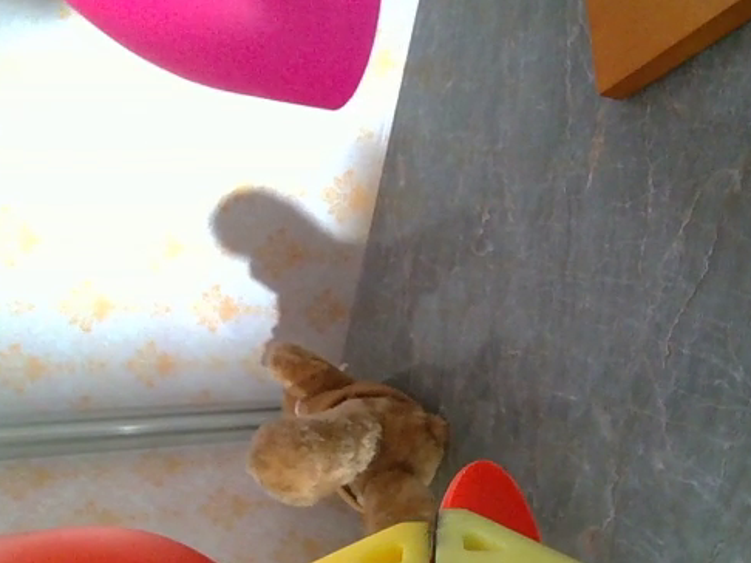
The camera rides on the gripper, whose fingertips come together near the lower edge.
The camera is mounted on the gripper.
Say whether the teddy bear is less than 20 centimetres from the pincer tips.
no
